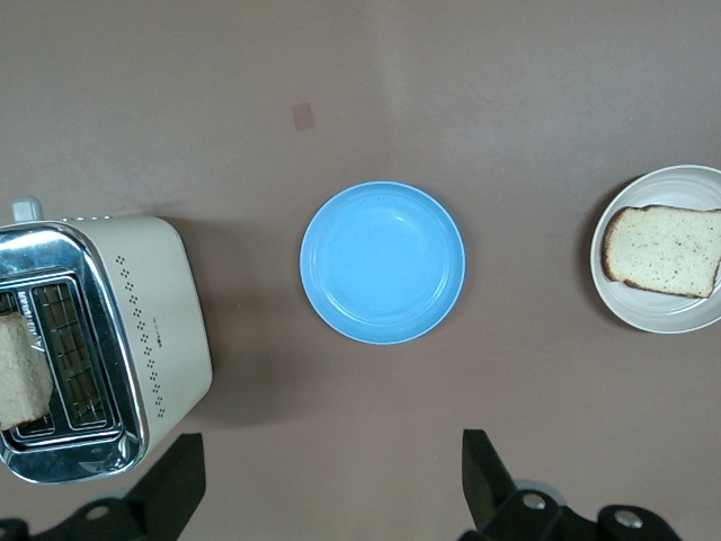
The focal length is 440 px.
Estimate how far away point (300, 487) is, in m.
0.610
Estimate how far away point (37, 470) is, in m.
0.420
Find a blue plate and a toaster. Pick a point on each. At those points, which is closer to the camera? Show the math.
Blue plate: at (381, 250), depth: about 54.0 cm
Toaster: at (101, 287), depth: about 38.7 cm
Depths: 38.7 < 54.0
Answer: toaster
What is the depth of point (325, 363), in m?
0.577
